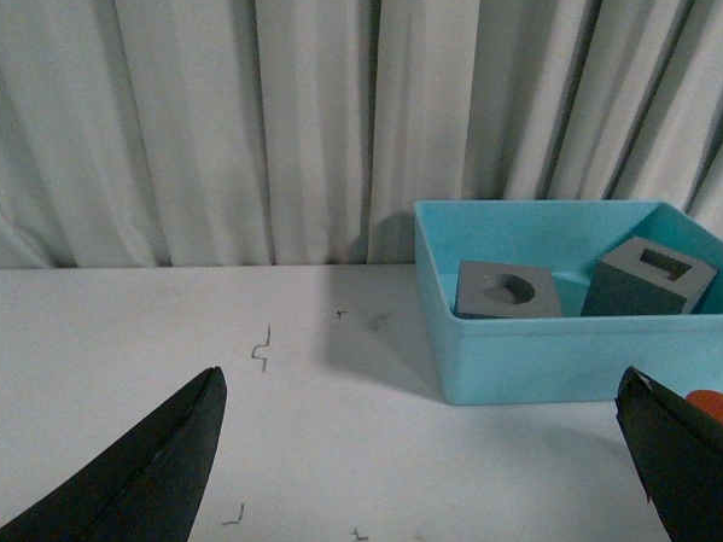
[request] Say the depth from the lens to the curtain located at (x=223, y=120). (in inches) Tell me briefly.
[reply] Its depth is about 20.4 inches.
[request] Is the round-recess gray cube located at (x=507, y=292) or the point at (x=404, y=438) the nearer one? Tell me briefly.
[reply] That's the point at (x=404, y=438).
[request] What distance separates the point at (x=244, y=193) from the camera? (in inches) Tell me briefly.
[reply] Approximately 22.8 inches.
